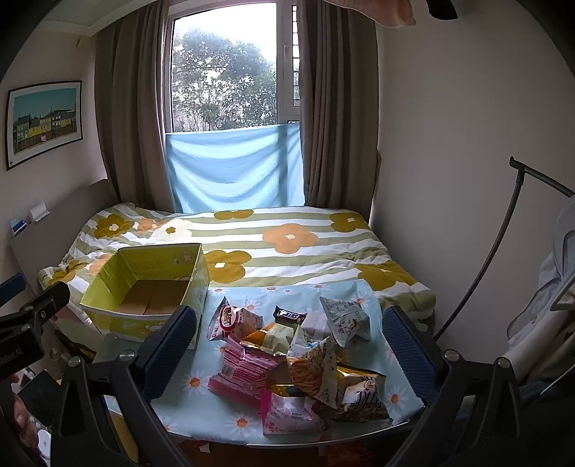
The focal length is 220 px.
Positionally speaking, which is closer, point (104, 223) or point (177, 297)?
point (177, 297)

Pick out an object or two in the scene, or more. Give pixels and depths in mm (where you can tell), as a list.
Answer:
- grey-white bag (345, 320): 400 mm
- empty yellow-green cardboard box (144, 291): 549 mm
- striped flower quilt (288, 244): 1100 mm
- daisy-print cloth (359, 298)
- dark chocolate bar (289, 315): 484 mm
- pink packet (244, 366): 327 mm

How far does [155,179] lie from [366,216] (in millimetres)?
1651

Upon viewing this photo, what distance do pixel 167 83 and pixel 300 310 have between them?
187.3 cm

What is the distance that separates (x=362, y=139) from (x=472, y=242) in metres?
1.02

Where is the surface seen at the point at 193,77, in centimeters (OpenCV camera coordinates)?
(-73.4, -131.6, 124.9)

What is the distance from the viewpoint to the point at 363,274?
0.82 meters

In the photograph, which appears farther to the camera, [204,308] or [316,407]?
[204,308]

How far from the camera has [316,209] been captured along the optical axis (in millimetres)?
1456

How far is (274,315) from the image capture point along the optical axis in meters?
0.49

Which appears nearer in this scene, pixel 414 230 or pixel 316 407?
pixel 316 407

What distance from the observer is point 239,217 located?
1354mm

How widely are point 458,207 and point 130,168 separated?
211.9 cm

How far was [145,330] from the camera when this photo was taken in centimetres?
36.2

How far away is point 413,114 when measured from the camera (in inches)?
32.03

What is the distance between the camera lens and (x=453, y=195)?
0.65 metres

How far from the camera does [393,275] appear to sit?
2.538 feet

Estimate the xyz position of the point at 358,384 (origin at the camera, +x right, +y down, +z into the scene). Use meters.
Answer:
(0.109, 0.215, 0.280)
